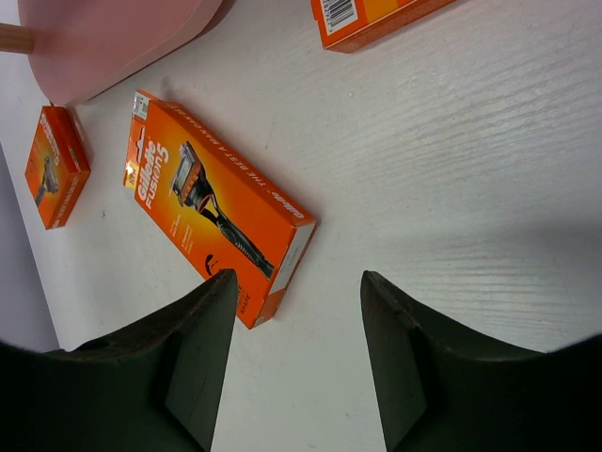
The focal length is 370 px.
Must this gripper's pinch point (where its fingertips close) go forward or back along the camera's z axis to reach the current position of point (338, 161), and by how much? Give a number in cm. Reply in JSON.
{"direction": "forward", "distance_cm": 7.1}

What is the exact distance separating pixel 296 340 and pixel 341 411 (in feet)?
0.191

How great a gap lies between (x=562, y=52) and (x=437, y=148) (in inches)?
2.34

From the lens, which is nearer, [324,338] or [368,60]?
[368,60]

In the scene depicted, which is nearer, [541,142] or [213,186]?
[541,142]

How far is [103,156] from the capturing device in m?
0.429

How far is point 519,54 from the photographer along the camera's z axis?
0.495 feet

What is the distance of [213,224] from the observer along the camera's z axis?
272 mm

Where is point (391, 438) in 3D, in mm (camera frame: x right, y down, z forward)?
(25, 57, 98)

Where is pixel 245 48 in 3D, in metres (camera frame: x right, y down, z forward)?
(-0.036, -0.119, 0.249)

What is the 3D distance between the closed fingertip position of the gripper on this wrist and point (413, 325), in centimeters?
7.0

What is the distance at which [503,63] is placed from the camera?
0.510ft

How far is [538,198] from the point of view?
0.157 metres

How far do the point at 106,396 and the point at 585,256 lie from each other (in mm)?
175

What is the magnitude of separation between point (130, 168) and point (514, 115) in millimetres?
310

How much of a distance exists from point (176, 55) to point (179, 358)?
0.287 metres

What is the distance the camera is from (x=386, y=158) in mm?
200

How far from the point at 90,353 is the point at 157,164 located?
0.269 meters

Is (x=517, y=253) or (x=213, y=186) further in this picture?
(x=213, y=186)

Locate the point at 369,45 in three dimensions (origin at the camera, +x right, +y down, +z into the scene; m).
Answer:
(0.037, -0.093, 0.192)

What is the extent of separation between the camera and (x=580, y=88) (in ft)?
0.462

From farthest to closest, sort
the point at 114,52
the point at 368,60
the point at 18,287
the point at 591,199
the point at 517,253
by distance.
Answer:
the point at 18,287 > the point at 114,52 > the point at 368,60 > the point at 517,253 > the point at 591,199

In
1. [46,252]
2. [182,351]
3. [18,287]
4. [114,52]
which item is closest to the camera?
[182,351]

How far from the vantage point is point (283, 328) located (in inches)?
11.13

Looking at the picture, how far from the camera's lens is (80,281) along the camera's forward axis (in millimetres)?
577

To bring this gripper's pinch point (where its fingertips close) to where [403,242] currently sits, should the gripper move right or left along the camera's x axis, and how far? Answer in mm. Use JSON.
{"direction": "right", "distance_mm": 60}

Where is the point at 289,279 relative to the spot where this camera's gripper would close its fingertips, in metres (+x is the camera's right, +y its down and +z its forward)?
(-0.004, 0.020, 0.112)
